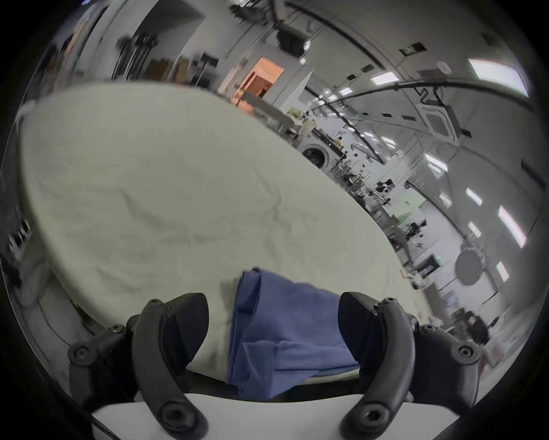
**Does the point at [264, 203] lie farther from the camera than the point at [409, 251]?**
No.

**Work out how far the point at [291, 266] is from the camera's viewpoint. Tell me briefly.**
Somewhere near 22.5 cm.

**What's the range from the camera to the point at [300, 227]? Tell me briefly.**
It's 32.1 cm away.

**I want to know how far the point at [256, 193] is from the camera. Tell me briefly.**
About 29.6 cm.

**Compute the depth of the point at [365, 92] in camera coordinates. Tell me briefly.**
Looks like 435.7 cm.

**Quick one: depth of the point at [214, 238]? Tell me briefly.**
Approximately 17.4 cm.

